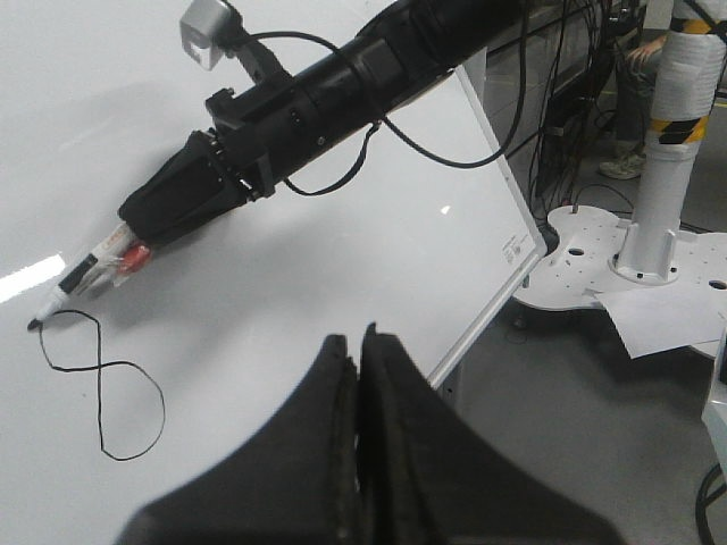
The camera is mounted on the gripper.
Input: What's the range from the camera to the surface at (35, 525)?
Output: 33.6 cm
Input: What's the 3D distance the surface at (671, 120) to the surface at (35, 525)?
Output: 167.9 cm
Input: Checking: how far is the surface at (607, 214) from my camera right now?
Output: 228.2 cm
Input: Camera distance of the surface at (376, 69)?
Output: 37.8 cm
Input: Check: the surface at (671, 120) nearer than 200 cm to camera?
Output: yes
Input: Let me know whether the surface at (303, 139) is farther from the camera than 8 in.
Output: yes
